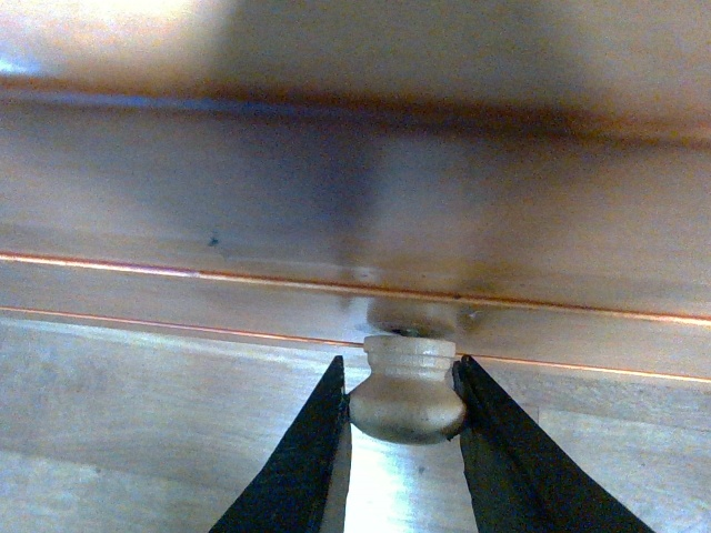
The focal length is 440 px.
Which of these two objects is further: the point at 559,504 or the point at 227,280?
the point at 227,280

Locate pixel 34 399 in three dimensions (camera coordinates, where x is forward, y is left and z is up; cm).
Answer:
(42.7, 31.3, -12.5)

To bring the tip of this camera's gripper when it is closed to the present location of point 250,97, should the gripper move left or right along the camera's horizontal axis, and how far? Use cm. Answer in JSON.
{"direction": "left", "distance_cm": 2.0}

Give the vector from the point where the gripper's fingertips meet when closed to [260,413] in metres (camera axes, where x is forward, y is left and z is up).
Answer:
(0.313, 0.097, -0.111)

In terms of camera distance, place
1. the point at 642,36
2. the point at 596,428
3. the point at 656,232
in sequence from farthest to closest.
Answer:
the point at 596,428
the point at 656,232
the point at 642,36

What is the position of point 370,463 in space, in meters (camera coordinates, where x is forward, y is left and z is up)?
(0.394, -0.013, -0.172)

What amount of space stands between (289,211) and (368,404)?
0.130 ft

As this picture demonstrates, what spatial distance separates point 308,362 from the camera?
0.425m

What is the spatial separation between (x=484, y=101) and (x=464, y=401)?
0.055 meters

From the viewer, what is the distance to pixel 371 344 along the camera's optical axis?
87 millimetres

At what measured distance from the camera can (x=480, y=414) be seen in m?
0.078

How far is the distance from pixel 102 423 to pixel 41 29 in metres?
0.457

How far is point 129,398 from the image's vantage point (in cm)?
42.3

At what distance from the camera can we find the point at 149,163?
0.202ft

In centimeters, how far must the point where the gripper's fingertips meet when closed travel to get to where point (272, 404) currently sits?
34.2

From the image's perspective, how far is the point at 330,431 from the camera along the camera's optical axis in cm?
7.5

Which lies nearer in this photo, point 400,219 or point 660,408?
point 400,219

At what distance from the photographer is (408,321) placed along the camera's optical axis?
92 mm

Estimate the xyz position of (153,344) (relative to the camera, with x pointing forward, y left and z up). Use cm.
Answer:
(43.7, 20.1, -7.3)

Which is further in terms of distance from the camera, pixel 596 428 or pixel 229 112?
pixel 596 428

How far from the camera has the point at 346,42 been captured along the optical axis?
0.156ft

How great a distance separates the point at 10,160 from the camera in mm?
63

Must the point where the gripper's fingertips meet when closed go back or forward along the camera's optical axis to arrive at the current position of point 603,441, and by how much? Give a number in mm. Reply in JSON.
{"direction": "forward", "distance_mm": 290}

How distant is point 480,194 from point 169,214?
50mm

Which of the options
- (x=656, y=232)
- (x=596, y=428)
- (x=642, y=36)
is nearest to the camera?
(x=642, y=36)

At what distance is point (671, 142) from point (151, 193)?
0.070 meters
